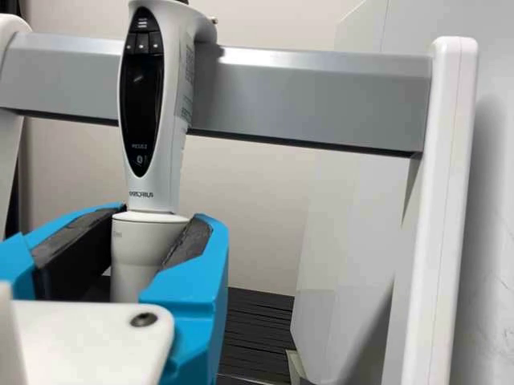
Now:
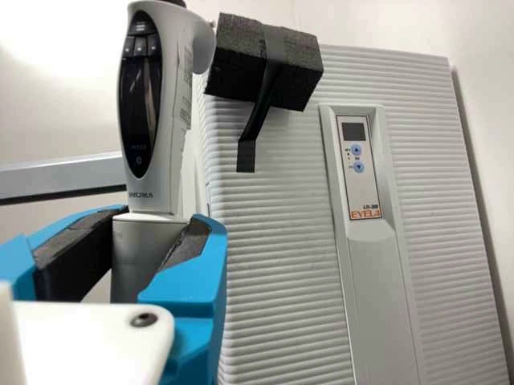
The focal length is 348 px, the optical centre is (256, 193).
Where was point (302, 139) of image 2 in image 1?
out of view
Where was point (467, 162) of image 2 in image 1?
out of view
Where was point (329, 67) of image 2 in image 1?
out of view
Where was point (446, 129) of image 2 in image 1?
out of view
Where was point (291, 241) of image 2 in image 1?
out of view
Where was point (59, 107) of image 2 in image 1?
out of view
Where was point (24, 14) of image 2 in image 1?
out of view
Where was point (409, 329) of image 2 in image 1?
out of view
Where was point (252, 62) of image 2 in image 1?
out of view
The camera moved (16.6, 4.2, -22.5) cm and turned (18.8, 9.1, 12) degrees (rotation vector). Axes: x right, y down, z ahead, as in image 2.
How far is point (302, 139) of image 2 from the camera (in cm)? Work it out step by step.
Match in image 1: out of view, so can't triangulate
Depth by eye ≈ 38.9 cm
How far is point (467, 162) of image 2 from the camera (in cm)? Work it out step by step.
Match in image 1: out of view, so can't triangulate
Depth by eye ≈ 46.7 cm
